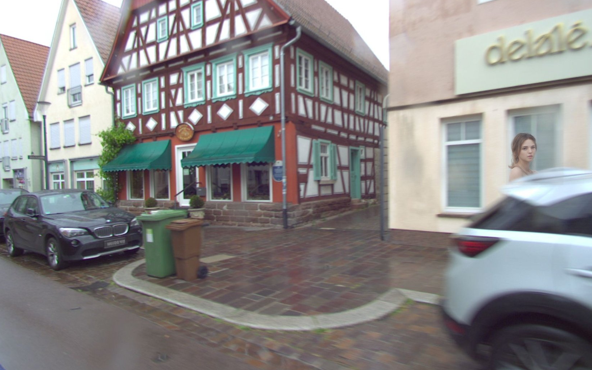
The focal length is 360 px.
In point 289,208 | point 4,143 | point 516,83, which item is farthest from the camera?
point 4,143

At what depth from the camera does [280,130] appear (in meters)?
11.0

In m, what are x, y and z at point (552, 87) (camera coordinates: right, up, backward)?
(4.21, 1.56, -6.19)

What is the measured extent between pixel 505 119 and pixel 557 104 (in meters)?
0.76

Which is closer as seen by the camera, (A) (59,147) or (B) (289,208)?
(B) (289,208)

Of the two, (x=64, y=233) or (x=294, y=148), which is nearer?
(x=64, y=233)

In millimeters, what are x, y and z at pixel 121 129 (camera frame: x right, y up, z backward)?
(-7433, 2279, -15006)

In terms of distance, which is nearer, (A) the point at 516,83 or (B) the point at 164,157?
(A) the point at 516,83

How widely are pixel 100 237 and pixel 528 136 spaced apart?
26.6ft

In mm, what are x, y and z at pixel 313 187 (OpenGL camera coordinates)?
(565, -87, -11995)

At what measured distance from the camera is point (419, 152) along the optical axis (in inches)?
294

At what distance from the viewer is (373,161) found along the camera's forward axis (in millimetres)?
17173

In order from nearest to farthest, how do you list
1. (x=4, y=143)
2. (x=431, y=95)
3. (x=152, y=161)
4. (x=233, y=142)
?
(x=431, y=95) → (x=233, y=142) → (x=152, y=161) → (x=4, y=143)

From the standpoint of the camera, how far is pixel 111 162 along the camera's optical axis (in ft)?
49.4

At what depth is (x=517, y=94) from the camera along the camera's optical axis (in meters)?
6.49

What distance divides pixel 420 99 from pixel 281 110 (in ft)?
15.1

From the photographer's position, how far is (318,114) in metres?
12.5

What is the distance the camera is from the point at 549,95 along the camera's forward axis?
245 inches

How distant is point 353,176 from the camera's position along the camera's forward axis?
50.7 feet

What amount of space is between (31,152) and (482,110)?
27.5 metres

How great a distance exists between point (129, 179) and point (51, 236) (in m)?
9.10

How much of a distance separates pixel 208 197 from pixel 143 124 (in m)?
4.54

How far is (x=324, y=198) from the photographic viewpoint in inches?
500
